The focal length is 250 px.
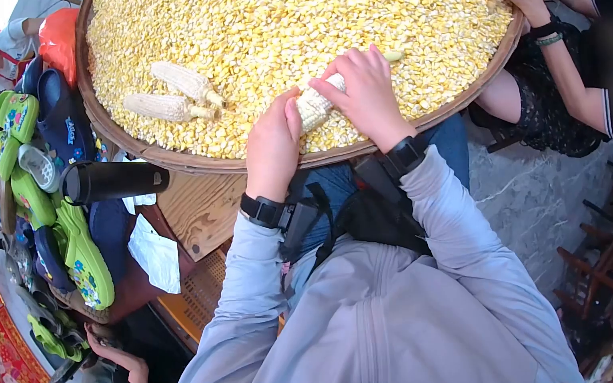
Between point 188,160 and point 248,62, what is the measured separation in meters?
0.189

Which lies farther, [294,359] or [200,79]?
[200,79]

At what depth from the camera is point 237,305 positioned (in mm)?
306

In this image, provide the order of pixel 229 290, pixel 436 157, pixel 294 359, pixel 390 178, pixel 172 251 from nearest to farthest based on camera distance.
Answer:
pixel 294 359 < pixel 436 157 < pixel 390 178 < pixel 229 290 < pixel 172 251

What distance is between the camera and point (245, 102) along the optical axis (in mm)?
376

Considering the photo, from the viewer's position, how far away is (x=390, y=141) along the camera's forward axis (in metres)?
0.280

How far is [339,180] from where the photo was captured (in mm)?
462

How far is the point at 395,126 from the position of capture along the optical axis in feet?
0.895

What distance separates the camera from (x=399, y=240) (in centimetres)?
37.2

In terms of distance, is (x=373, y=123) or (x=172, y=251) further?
(x=172, y=251)

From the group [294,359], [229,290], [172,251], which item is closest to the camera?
[294,359]

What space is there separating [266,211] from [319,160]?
0.104 metres

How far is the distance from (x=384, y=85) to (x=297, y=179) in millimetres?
232

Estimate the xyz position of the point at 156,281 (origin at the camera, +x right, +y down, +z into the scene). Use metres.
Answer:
(-0.385, 0.236, 0.516)

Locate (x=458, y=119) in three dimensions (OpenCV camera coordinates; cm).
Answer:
(35.8, -16.7, 47.8)

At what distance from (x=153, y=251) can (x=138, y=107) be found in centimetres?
34.7

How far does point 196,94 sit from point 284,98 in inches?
6.17

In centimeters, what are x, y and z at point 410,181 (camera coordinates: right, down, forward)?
(12.7, -1.1, 28.3)

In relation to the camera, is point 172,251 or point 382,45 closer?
point 382,45

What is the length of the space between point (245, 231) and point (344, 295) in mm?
155

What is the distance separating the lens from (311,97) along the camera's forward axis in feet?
1.023

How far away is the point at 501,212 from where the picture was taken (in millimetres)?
945

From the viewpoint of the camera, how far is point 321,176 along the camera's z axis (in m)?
0.445
